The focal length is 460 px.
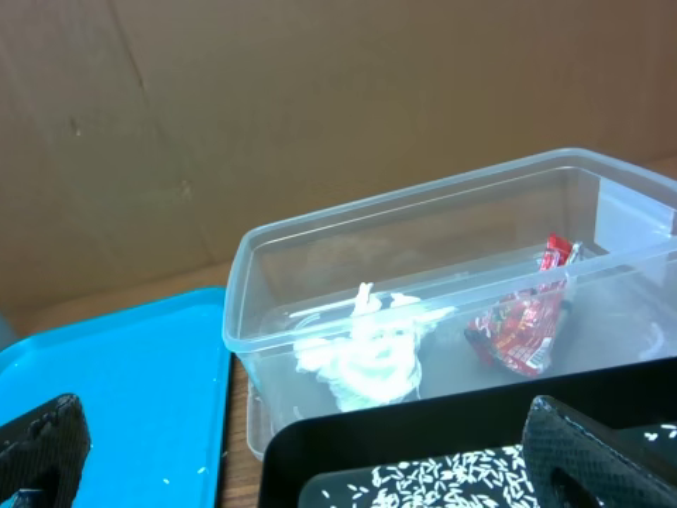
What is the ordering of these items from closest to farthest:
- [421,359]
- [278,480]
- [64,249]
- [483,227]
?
1. [278,480]
2. [421,359]
3. [483,227]
4. [64,249]

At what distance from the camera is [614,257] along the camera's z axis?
0.27 m

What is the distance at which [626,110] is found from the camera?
0.59 m

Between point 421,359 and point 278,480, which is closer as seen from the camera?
point 278,480

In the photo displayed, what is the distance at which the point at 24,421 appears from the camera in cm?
7.4

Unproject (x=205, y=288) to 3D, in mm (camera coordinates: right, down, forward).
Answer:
(-159, 41, 537)

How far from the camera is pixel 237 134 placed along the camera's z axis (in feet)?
1.85

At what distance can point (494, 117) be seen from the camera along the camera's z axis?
583 millimetres

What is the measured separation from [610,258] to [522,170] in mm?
174

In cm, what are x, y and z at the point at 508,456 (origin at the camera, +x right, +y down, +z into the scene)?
(10.1, 12.1, 28.1)

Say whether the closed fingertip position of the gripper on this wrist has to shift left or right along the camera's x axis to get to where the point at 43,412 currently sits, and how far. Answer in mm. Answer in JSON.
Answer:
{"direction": "left", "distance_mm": 45}

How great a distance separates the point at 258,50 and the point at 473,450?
18.18 inches

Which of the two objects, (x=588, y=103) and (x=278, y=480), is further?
(x=588, y=103)

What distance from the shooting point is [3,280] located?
0.63m

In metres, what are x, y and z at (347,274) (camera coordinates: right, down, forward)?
(0.008, 0.020, 0.458)

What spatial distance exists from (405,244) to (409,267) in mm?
26

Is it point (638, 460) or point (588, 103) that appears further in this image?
point (588, 103)

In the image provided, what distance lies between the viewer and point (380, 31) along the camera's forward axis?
0.53 m

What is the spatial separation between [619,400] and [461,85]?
0.40m

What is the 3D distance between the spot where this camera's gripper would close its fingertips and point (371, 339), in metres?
0.19

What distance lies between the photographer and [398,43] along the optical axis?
533 mm

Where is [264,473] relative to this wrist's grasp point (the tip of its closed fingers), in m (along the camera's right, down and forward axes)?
(-0.034, 0.090, 0.162)

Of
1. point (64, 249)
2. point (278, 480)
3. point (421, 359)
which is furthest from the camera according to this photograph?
point (64, 249)

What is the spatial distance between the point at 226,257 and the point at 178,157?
15.4 cm

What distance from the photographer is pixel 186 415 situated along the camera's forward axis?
372 millimetres

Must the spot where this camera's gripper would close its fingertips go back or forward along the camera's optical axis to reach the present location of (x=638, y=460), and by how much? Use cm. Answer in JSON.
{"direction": "back", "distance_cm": 2.5}

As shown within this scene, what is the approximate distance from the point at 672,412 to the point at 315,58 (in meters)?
0.46
